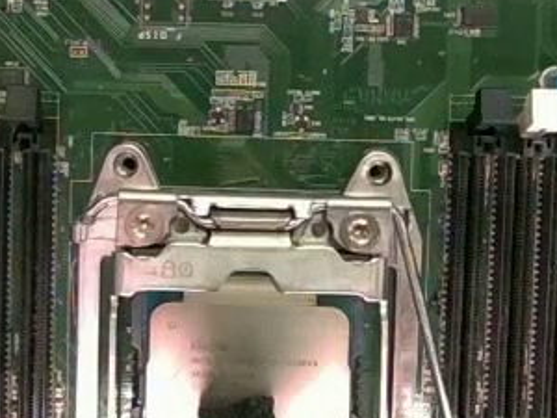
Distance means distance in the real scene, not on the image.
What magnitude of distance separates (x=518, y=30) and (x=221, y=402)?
103mm

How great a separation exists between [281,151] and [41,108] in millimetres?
54

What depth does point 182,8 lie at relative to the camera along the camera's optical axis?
15.8cm

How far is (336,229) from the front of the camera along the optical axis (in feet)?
0.53

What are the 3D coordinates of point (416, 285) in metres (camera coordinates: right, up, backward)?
(0.030, -0.016, -0.168)

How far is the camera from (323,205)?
0.528 feet

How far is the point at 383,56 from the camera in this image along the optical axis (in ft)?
0.54

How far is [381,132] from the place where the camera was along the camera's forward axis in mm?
166

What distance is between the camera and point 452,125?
0.17 metres

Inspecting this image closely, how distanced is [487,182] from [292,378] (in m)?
0.06

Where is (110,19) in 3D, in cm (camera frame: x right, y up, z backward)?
(-3.7, 4.2, -15.7)

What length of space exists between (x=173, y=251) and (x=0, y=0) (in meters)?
0.07

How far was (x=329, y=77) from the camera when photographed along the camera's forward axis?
163mm

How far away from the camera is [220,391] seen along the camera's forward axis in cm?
16.1

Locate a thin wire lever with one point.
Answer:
(437,379)

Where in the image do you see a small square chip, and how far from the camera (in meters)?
[246,353], 0.160 meters
